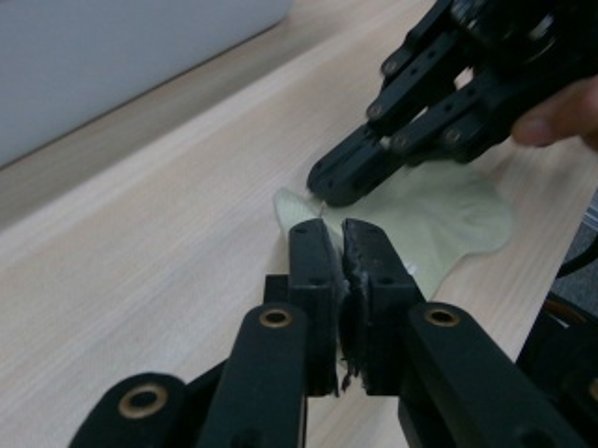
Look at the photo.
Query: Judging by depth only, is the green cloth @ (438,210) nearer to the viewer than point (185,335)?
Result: No
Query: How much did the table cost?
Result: I can't tell from a photo.
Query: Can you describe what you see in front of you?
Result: My black gripper is over a light wood-grain table, next to a thin, pale green piece of fabric. A second black gripper reaches in from the upper right, with part of a person's hand beside it. A plain pale object stands on the table at the upper left.
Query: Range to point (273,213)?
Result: 206 millimetres
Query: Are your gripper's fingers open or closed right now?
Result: They are closed, or very nearly so.
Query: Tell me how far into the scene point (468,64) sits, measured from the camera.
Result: 185 millimetres
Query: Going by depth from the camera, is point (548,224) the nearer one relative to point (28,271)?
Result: No
